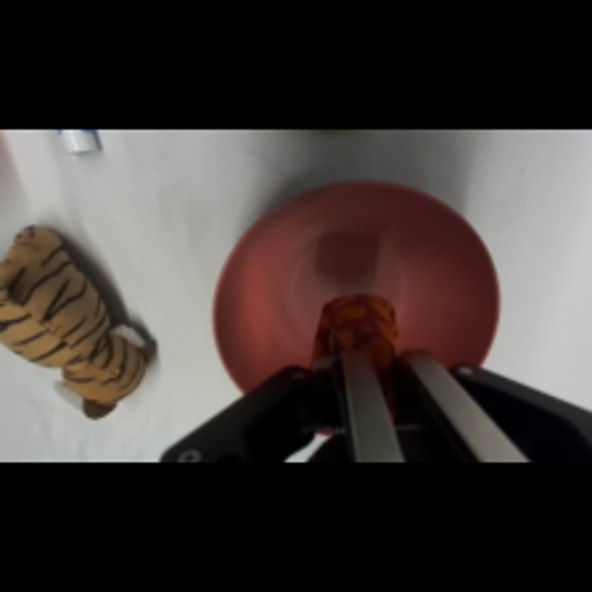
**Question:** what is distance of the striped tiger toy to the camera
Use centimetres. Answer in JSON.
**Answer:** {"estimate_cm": 20.4}

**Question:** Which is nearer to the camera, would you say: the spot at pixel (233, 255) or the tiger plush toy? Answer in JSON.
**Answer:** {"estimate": "tiger plush toy"}

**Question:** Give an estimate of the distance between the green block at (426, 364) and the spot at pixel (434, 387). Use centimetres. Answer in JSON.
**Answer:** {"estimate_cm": null}

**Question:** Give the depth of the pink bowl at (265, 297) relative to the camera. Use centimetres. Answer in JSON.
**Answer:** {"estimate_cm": 23.6}

